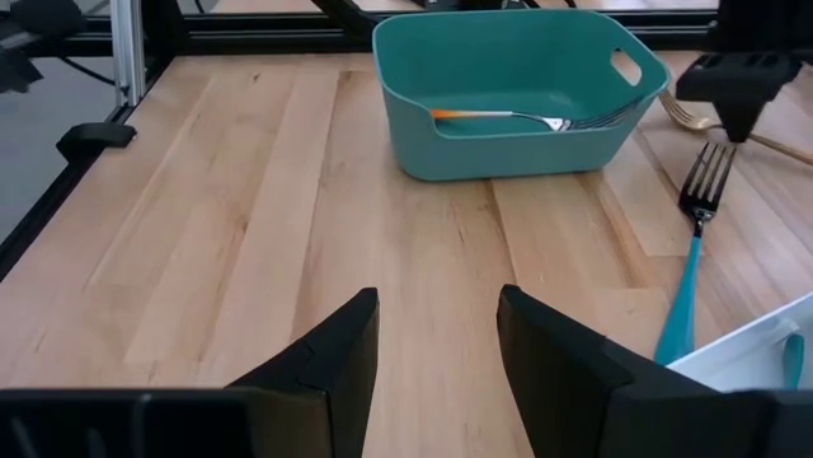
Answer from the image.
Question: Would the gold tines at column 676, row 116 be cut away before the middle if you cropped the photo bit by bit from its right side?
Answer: yes

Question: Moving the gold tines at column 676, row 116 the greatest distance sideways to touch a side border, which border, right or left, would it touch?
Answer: left

